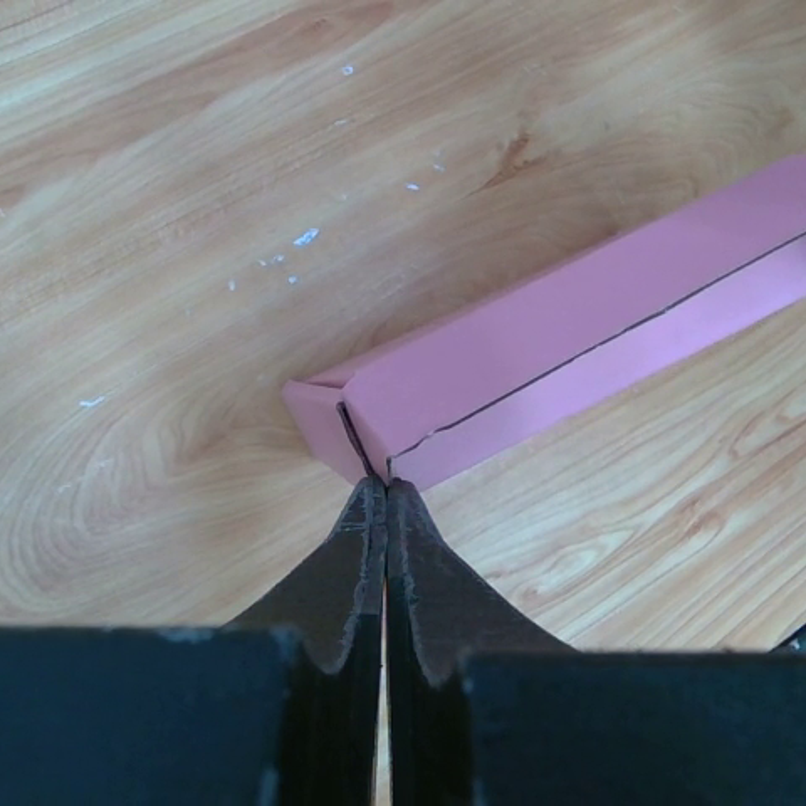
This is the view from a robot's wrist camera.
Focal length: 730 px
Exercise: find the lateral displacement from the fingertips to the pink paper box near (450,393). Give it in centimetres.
1.2 cm to the right.
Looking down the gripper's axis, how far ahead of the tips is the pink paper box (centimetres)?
About 0.9 cm.
